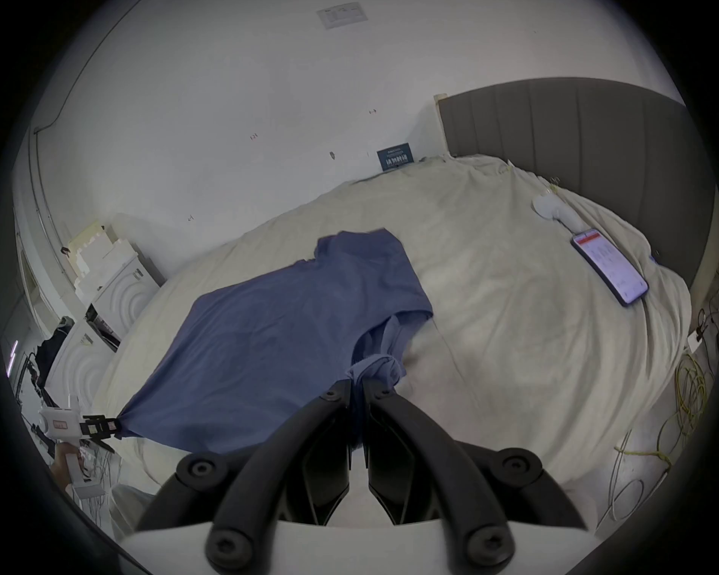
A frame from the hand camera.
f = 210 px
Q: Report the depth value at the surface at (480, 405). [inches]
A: 6.7in.
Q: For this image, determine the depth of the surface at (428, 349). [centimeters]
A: 24.0cm.
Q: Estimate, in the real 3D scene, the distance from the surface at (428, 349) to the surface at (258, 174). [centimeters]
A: 120.3cm.
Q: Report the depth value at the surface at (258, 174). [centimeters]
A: 98.8cm.
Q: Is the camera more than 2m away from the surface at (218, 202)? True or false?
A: False.
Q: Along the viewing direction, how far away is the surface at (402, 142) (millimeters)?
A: 955mm.
